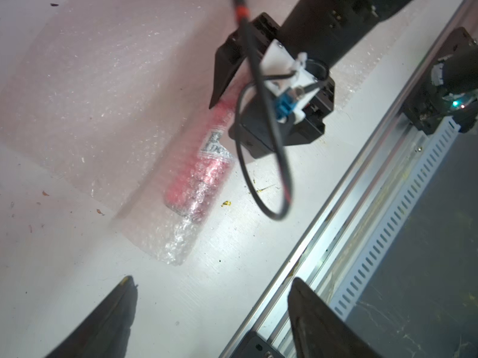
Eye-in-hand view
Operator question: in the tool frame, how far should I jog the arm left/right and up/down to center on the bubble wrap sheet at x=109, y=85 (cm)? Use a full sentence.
Aligning the claw with the bubble wrap sheet at x=109, y=85 in the gripper's own frame takes 12.4 centimetres left and 6.8 centimetres up.
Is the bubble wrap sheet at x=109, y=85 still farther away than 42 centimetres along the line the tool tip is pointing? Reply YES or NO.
NO.
